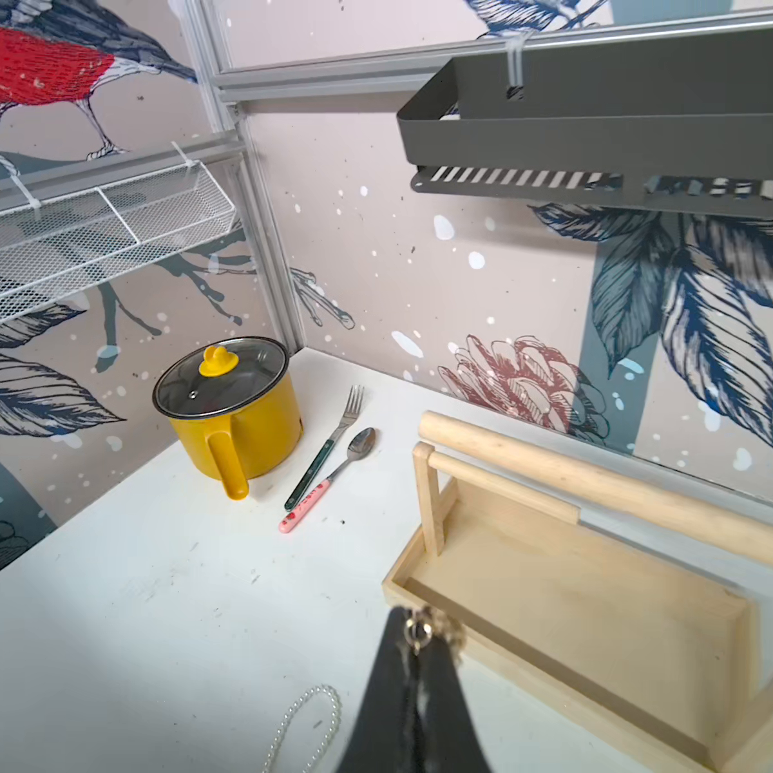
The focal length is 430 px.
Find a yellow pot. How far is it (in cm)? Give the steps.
Pixel: (225, 395)
Endpoints: (185, 447), (289, 375)
Size in pixels = √((289 − 185)² + (447 − 375)²) = 126 px
Physical size ≈ 15.2 cm
Depth = focal length × physical size / size in pixels = 430 × 15.2 / 126 = 51.9 cm
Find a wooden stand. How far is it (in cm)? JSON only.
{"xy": [624, 637], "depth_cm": 39.7}
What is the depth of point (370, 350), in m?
0.790
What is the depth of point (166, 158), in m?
0.571
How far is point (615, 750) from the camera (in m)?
0.338
